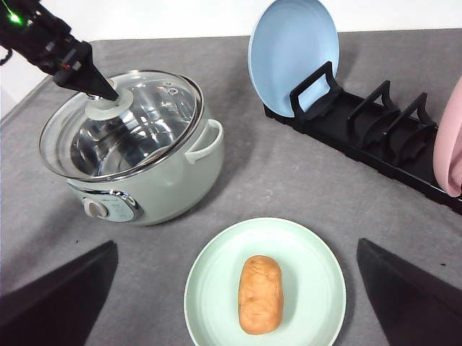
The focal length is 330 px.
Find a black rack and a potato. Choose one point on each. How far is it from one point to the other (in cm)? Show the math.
Black rack: at (360, 129), depth ~ 54.2 cm
Potato: at (261, 295), depth ~ 37.1 cm
Gap in the image plane ~ 27.5 cm
Depth gap = 54.2 - 37.1 = 17.1 cm
Straight-line distance = sqrt(gap in the image plane**2 + depth gap**2) = sqrt(27.5**2 + 17.1**2) = 32.4 cm
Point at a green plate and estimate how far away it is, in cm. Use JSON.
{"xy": [216, 289], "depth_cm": 43.4}
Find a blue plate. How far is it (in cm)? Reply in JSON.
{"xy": [295, 53], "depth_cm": 58.2}
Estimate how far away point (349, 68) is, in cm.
67.5
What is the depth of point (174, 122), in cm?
58.0
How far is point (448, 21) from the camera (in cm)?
67.7
